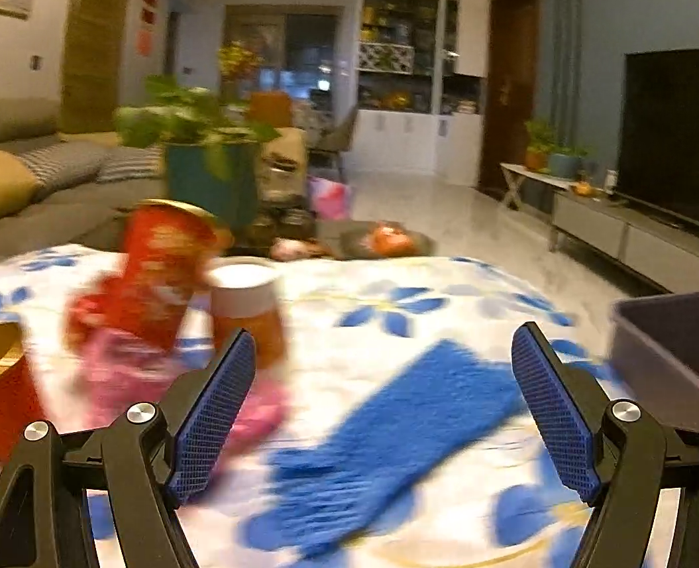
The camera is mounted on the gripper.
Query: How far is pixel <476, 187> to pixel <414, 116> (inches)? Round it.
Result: 46 in
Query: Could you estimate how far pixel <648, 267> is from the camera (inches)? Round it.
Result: 55 in
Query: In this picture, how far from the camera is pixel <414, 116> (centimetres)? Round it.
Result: 445 cm
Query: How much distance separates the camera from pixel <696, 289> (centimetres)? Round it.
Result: 111 cm
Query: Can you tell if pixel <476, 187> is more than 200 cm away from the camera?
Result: yes
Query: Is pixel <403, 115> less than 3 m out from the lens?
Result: no
